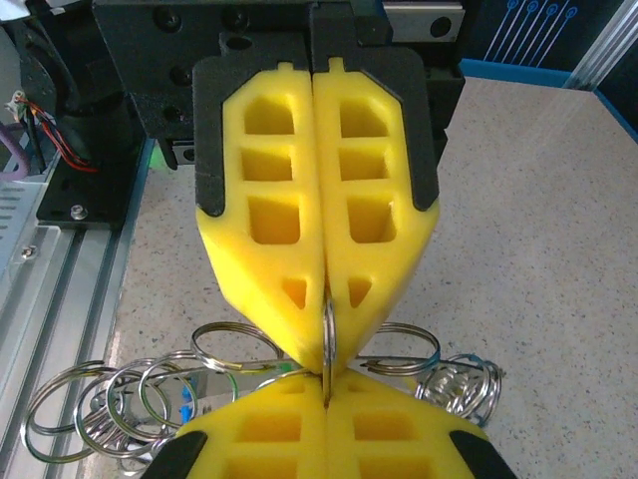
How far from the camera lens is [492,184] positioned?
48.4 cm

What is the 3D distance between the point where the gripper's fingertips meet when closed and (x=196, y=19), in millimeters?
95

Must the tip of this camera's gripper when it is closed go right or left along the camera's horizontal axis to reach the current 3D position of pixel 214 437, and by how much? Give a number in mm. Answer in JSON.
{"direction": "left", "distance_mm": 18}

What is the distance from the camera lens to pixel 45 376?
27.1cm

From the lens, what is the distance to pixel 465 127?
54.9 cm

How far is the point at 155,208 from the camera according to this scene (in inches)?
14.66

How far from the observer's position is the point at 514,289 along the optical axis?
0.39 metres

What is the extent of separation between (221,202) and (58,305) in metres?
0.30

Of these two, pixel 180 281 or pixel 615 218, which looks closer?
pixel 180 281

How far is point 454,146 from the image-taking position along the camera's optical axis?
1.695 ft

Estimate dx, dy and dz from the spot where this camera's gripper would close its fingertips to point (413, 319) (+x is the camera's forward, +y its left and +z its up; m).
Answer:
(0.258, -0.082, -0.034)

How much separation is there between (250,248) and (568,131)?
0.67m

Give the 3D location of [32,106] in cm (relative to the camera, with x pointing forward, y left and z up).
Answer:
(32.6, 24.3, 11.6)

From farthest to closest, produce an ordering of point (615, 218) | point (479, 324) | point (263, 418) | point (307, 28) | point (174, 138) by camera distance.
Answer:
point (615, 218) > point (479, 324) > point (174, 138) > point (307, 28) > point (263, 418)

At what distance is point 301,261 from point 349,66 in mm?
47

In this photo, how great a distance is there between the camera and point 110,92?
31.2 centimetres

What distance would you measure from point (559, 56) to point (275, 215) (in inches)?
33.47

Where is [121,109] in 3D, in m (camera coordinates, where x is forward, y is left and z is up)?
(0.343, 0.177, 0.119)

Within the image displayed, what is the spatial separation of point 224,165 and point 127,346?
0.871 feet

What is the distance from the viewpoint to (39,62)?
0.28 metres

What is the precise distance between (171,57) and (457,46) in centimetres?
8.3

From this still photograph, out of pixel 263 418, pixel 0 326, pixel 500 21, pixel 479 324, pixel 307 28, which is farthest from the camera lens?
pixel 500 21

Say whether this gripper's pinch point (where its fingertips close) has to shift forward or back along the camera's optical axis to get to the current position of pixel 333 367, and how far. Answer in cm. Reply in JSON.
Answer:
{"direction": "back", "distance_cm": 1.7}

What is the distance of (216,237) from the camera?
3.00 inches

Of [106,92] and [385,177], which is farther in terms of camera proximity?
[106,92]

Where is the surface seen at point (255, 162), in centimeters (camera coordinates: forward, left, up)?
(8.3, 1.4, 1.7)

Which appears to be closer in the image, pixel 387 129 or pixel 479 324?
pixel 387 129
